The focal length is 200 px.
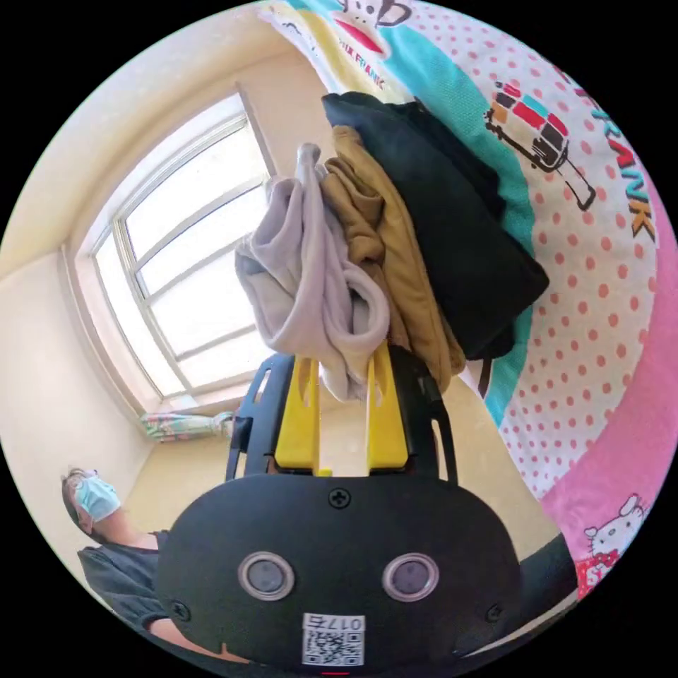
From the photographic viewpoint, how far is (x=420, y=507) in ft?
0.133

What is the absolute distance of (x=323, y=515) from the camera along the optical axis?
40 mm

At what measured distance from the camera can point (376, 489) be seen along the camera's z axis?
0.151ft

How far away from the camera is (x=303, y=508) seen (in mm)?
42

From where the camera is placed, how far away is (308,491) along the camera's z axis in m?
0.046

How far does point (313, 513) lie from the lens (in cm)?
4.1
